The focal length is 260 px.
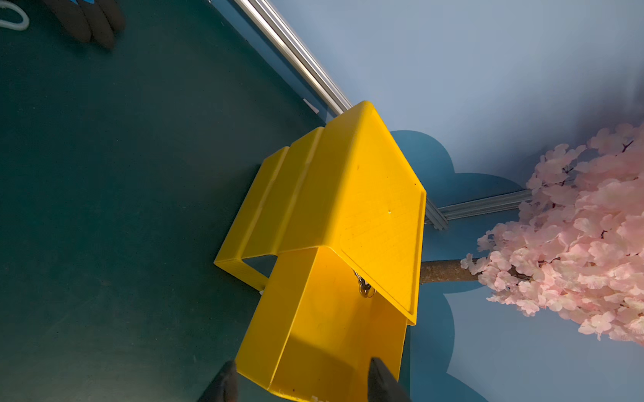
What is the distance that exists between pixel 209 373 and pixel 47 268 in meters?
0.218

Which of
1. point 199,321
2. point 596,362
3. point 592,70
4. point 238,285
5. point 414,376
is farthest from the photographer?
point 414,376

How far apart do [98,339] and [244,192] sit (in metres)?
0.251

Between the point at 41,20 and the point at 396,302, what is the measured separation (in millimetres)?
486

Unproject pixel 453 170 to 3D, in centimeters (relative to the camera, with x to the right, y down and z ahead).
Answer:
(37.0, -7.9, 76.1)

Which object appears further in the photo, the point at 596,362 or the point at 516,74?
the point at 596,362

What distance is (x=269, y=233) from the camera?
0.959ft

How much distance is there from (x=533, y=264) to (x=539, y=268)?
0.012 meters

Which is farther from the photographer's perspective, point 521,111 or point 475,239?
point 475,239

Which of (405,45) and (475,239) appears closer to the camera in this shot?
(405,45)

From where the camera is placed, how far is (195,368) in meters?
0.316

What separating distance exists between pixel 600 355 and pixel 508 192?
40.1 centimetres

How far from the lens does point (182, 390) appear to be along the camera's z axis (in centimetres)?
30.0

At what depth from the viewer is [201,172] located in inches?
14.60

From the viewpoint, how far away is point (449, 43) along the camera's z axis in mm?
481

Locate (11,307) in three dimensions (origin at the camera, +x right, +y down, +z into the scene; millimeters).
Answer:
(-285, 91, 212)

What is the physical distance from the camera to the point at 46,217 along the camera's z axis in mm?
240

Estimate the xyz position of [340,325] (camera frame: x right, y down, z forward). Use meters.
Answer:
(0.022, 0.147, 0.318)

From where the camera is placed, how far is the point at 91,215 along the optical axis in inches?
10.54

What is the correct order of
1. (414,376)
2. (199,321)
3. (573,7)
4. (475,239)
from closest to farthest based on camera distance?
1. (199,321)
2. (573,7)
3. (414,376)
4. (475,239)

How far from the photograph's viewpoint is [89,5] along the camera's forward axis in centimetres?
28.1

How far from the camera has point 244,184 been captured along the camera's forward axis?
422 mm

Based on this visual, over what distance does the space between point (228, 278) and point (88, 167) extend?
0.699ft
